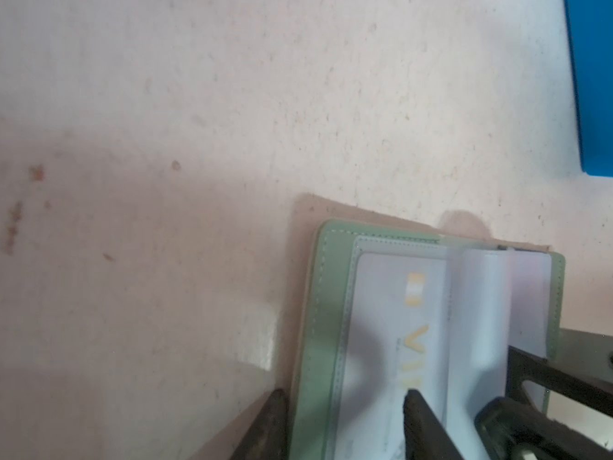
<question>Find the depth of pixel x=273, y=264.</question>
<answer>94 millimetres.</answer>
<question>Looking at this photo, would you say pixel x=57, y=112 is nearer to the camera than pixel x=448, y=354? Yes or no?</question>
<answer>Yes.</answer>
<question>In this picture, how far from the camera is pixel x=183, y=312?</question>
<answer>86 millimetres.</answer>
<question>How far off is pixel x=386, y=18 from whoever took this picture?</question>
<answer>101 millimetres.</answer>
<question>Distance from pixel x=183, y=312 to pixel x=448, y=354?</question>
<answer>97 millimetres.</answer>
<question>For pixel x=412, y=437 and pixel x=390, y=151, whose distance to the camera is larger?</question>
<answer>Pixel x=390, y=151.</answer>
